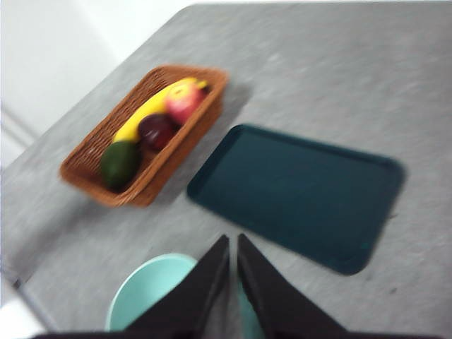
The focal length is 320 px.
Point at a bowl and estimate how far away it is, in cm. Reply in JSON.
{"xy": [144, 294], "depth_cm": 37.6}
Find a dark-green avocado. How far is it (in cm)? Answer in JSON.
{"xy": [119, 163], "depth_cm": 50.9}
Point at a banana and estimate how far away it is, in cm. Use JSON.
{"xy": [152, 110], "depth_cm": 56.2}
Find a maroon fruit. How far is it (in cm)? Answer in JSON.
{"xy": [156, 131], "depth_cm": 51.4}
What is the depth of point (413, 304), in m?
0.305
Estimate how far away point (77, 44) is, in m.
1.420
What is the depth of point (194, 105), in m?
0.521
